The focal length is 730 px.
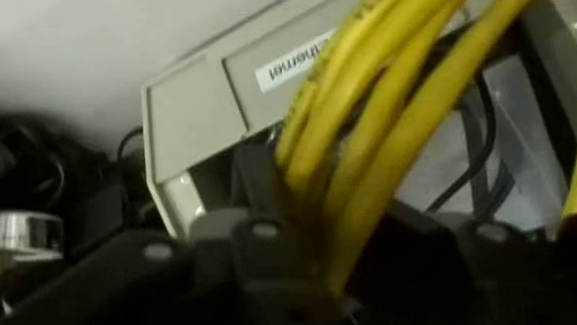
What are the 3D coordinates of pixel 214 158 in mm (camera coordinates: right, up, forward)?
(-39, 2, 379)

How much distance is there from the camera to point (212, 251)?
12.6cm

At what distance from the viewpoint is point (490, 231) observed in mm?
128

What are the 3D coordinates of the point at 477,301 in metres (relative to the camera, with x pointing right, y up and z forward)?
(0.025, -0.019, 0.105)

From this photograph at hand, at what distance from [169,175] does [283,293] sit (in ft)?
0.930

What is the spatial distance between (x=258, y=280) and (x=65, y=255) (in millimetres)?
387

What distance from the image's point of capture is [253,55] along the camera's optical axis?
39.7cm

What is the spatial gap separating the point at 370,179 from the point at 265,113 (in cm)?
23.3

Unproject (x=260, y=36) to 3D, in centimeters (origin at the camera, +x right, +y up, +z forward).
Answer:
(-1.6, 6.9, 40.0)

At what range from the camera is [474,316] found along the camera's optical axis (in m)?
0.103

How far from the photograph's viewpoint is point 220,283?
4.66 inches

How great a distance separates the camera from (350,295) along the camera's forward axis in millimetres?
146

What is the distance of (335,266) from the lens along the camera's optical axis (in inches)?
5.95

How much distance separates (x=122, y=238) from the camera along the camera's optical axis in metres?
0.120

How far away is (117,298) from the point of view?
105 mm
